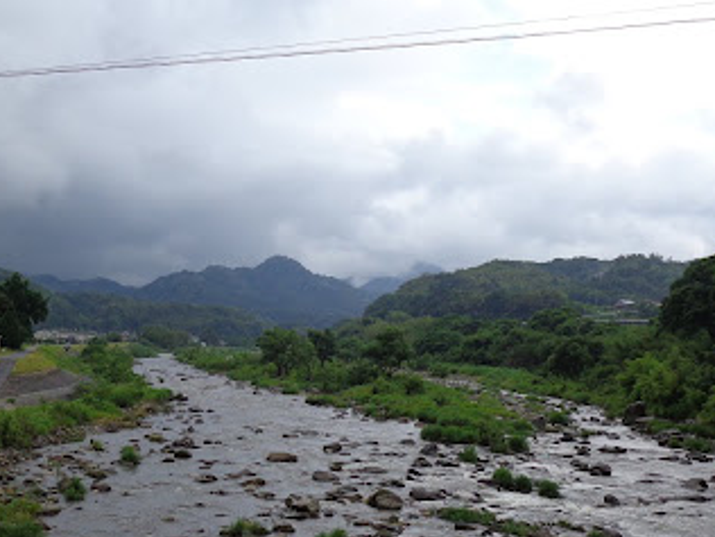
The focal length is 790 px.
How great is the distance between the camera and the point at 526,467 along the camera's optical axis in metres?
34.6

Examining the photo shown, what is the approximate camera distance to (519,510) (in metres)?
26.3

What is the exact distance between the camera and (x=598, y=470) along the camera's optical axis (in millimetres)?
33897

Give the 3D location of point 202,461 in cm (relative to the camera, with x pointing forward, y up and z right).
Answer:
(3358, -844, -681)

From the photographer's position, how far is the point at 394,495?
90.3 feet

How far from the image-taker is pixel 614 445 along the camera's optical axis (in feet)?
140

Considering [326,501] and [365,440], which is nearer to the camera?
[326,501]

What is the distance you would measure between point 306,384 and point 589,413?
28.1 meters

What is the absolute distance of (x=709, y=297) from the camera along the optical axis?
61.7m

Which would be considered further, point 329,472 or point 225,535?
point 329,472

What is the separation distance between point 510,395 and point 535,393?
3.75 metres

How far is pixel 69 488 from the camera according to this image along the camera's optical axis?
2524cm

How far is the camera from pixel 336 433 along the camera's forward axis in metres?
44.4

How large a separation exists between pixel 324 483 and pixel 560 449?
15.8 m

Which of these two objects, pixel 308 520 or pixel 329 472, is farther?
pixel 329 472

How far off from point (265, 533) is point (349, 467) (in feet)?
38.9

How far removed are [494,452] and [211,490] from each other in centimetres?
1672

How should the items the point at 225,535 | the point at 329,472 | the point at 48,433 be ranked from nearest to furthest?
the point at 225,535, the point at 329,472, the point at 48,433

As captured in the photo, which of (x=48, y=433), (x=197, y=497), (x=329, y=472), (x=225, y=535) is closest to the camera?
(x=225, y=535)

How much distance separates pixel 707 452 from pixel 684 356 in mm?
18106

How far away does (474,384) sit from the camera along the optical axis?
77.8 meters

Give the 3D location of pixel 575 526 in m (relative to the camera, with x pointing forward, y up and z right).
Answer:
(24.07, -7.83, 6.53)

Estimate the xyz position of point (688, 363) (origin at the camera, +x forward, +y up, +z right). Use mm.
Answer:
(54907, -6545, 22253)
